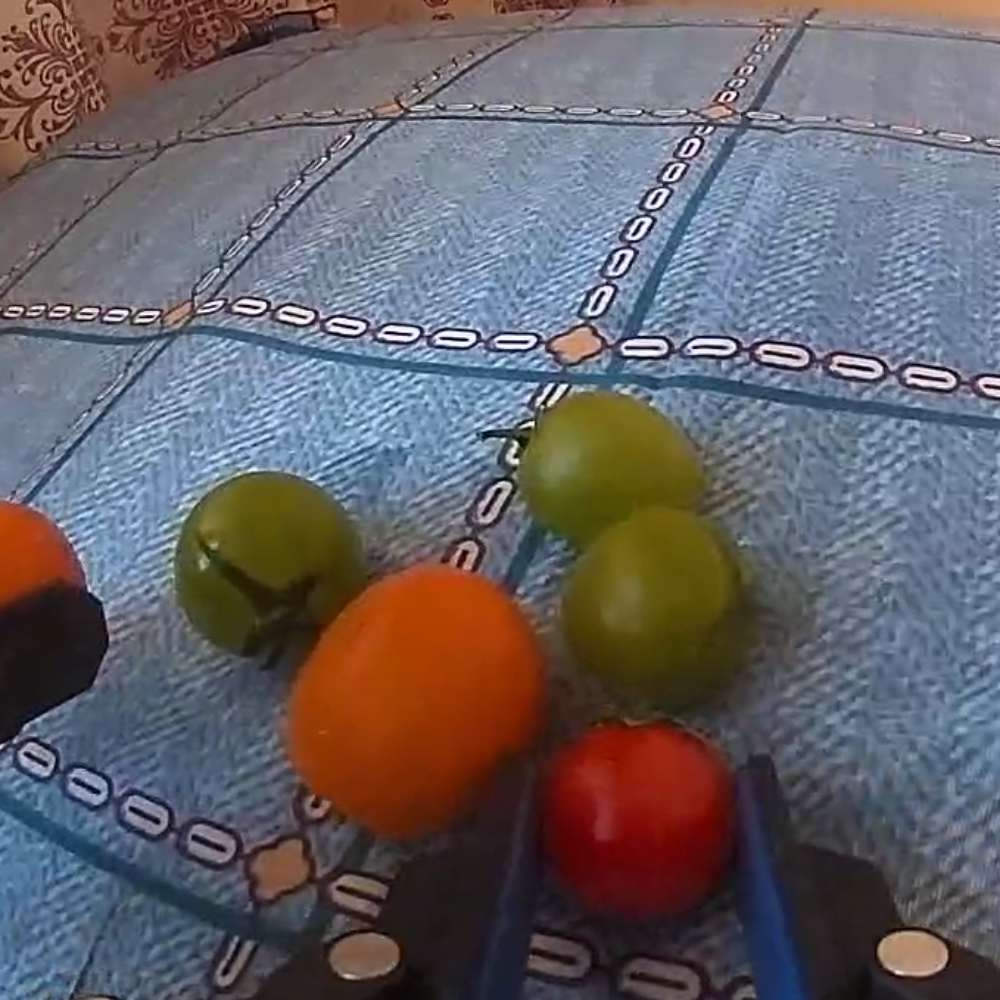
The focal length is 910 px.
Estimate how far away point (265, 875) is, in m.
0.130
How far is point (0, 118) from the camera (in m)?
0.368
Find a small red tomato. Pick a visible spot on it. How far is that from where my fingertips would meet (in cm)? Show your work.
Where the fingertips would meet: at (637, 811), depth ≈ 12.9 cm
Small red tomato: at (635, 801), depth ≈ 11.1 cm
Forward = object depth - fingertip depth = 11.1 - 12.9 = -1.8 cm
Right of the fingertips ≈ 0.0 cm
Down from the fingertips ≈ -0.6 cm
Total distance = √(forward² + right² + down²) = √((-1.8)² + 0.0² + (-0.6)²) = 1.9 cm
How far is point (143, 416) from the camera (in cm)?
20.5
